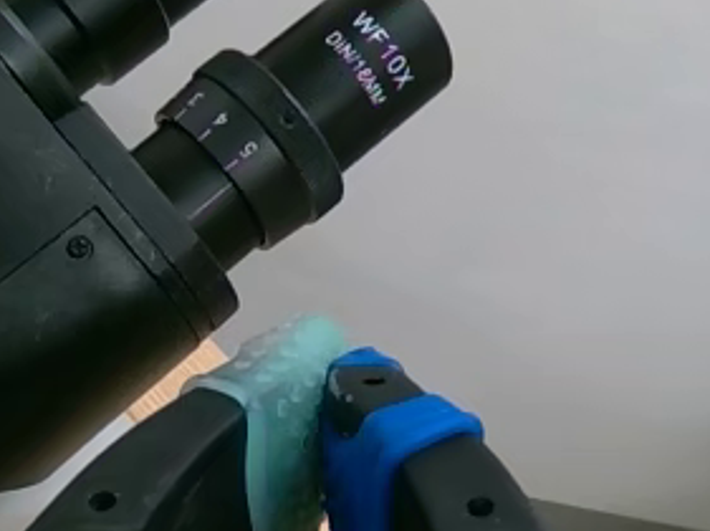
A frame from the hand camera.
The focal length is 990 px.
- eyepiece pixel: [322, 82]
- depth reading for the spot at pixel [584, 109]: 1119mm
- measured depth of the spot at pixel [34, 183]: 160mm
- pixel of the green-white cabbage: Green-white cabbage not visible
